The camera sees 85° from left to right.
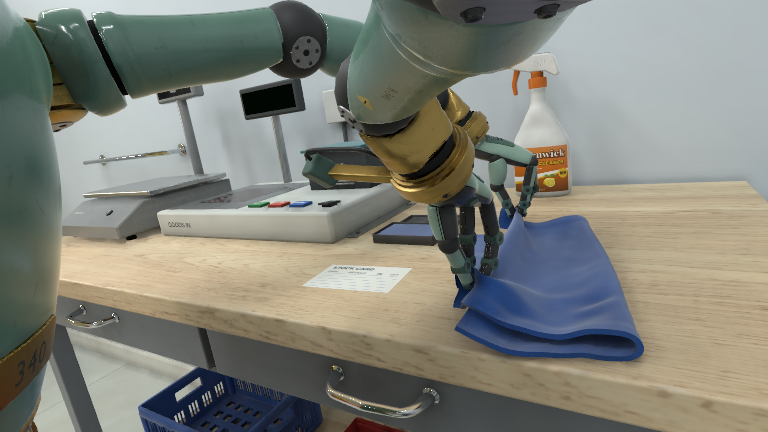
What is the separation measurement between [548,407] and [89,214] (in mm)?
1126

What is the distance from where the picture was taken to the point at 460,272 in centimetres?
37.3

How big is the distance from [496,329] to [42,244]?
312 millimetres

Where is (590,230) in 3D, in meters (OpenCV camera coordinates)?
(0.269, 0.019, 0.547)

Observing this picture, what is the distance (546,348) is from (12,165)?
34.6cm

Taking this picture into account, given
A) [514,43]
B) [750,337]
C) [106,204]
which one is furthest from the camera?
[106,204]

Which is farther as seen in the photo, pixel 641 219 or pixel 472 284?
pixel 641 219

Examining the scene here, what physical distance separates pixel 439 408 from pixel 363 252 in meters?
0.26

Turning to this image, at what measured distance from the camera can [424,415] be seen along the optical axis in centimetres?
47.3

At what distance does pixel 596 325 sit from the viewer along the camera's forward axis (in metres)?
0.32

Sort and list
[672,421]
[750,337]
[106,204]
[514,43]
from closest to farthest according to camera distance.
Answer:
[514,43] < [672,421] < [750,337] < [106,204]

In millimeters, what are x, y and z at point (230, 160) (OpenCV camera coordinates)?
(-522, -189, 1427)

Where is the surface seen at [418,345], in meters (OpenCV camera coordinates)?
(0.031, 0.117, 0.378)

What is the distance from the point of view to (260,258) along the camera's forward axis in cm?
69.3

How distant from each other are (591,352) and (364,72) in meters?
0.27

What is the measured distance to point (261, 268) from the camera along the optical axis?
2.107 ft

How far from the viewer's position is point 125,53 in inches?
12.85

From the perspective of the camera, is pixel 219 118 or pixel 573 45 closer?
pixel 573 45

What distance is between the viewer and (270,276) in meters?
0.60

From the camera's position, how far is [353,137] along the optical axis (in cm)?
115.2

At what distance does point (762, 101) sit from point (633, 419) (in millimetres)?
713

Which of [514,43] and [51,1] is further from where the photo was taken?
[51,1]

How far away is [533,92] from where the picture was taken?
788mm
